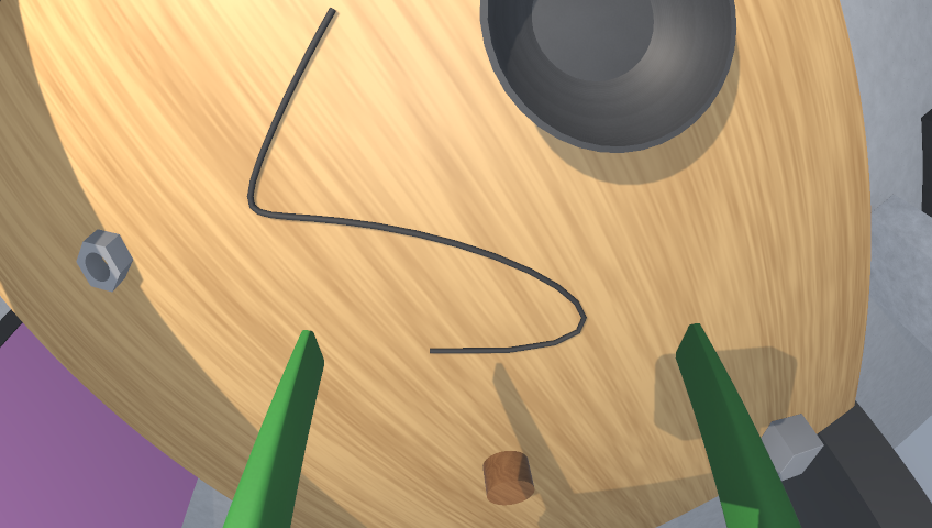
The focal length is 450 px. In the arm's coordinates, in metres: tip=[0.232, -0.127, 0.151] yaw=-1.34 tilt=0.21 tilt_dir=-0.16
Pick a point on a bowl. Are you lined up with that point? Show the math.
Bowl: at (610, 65)
Where the gripper would land: (467, 190)
Offset right in the picture ≈ 0.069 m
Offset up in the picture ≈ 0.065 m
Picture right, in the arm's axes = (cos(yaw), sin(yaw)) = (cos(-1.34), sin(-1.34)) = (0.229, -0.973)
Picture up, in the arm's axes = (-sin(yaw), cos(yaw)) = (0.973, 0.229)
Move = offset right × picture right + offset up × picture up = 0.069 × (0.229, -0.973) + 0.065 × (0.973, 0.229) = (0.079, -0.052) m
Goal = tip + move = (0.232, -0.127) + (0.079, -0.052) = (0.311, -0.179) m
Length of the move = √(0.079² + (-0.052)²) = 0.095 m
Lined up (within 0.02 m)? 0.095 ≥ 0.02, so no
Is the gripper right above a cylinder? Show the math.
Cylinder: at (508, 477)
Where the gripper would land: (467, 190)
Offset right in the picture ≈ 0.027 m
Offset up in the picture ≈ -0.216 m
Picture right, in the arm's axes = (cos(yaw), sin(yaw)) = (cos(-1.34), sin(-1.34)) = (0.229, -0.973)
Picture up, in the arm's axes = (-sin(yaw), cos(yaw)) = (0.973, 0.229)
Move = offset right × picture right + offset up × picture up = 0.027 × (0.229, -0.973) + (-0.216) × (0.973, 0.229) = (-0.204, -0.076) m
Goal = tip + move = (0.232, -0.127) + (-0.204, -0.076) = (0.028, -0.203) m
Length of the move = √((-0.204)² + (-0.076)²) = 0.218 m
Lined up (within 0.02 m)? 0.218 ≥ 0.02, so no
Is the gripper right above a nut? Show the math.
Nut: at (98, 266)
Where the gripper would land: (467, 190)
Offset right in the picture ≈ -0.235 m
Offset up in the picture ≈ -0.028 m
Picture right, in the arm's axes = (cos(yaw), sin(yaw)) = (cos(-1.34), sin(-1.34)) = (0.229, -0.973)
Picture up, in the arm's axes = (-sin(yaw), cos(yaw)) = (0.973, 0.229)
Move = offset right × picture right + offset up × picture up = -0.235 × (0.229, -0.973) + (-0.028) × (0.973, 0.229) = (-0.081, 0.222) m
Goal = tip + move = (0.232, -0.127) + (-0.081, 0.222) = (0.151, 0.095) m
Length of the move = √((-0.081)² + 0.222²) = 0.236 m
Lined up (within 0.02 m)? 0.236 ≥ 0.02, so no
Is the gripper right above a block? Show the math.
Block: at (791, 444)
Where the gripper would land: (467, 190)
Offset right in the picture ≈ 0.318 m
Offset up in the picture ≈ -0.247 m
Picture right, in the arm's axes = (cos(yaw), sin(yaw)) = (cos(-1.34), sin(-1.34)) = (0.229, -0.973)
Picture up, in the arm's axes = (-sin(yaw), cos(yaw)) = (0.973, 0.229)
Move = offset right × picture right + offset up × picture up = 0.318 × (0.229, -0.973) + (-0.247) × (0.973, 0.229) = (-0.168, -0.366) m
Goal = tip + move = (0.232, -0.127) + (-0.168, -0.366) = (0.064, -0.493) m
Length of the move = √((-0.168)² + (-0.366)²) = 0.403 m
Lined up (within 0.02 m)? 0.403 ≥ 0.02, so no
